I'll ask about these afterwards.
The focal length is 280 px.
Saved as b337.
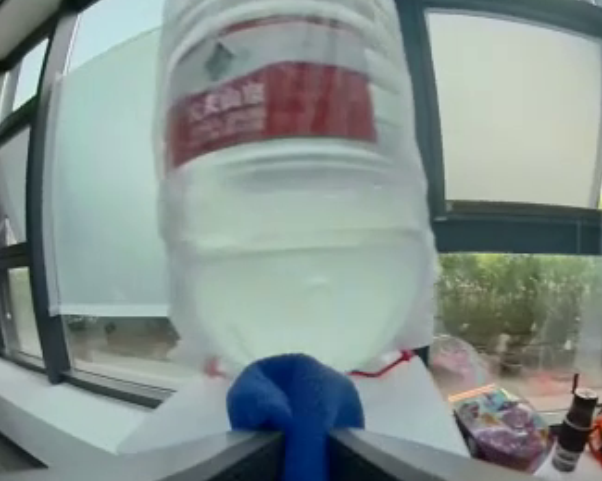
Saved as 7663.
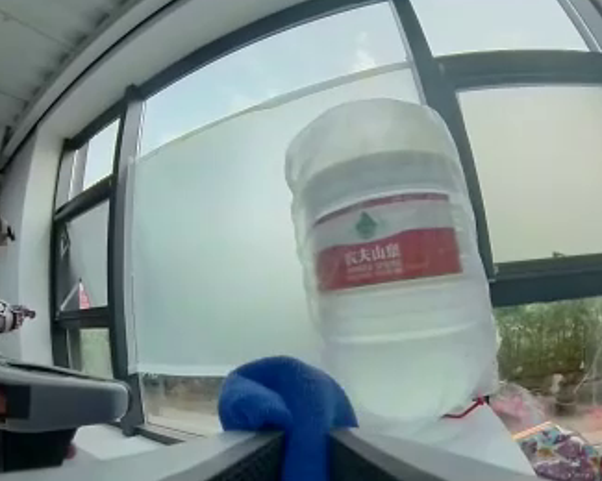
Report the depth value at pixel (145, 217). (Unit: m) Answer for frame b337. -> It's about 1.048m away.
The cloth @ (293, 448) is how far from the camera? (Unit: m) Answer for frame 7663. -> I'd say 0.085m.
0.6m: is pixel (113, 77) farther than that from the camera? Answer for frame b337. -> Yes
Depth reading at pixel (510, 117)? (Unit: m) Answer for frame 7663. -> Looks like 0.907m.
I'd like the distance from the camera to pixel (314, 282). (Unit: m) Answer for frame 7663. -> It's roughly 0.395m from the lens.
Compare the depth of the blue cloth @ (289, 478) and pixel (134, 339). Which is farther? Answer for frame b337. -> The more distant is pixel (134, 339).
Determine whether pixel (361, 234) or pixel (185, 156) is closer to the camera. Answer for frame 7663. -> Pixel (361, 234) is in front.
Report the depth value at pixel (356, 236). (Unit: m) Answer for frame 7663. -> About 0.330m.
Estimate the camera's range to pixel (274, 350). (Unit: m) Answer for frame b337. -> Roughly 0.194m from the viewpoint.
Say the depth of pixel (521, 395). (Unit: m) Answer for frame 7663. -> Depth: 0.828m.
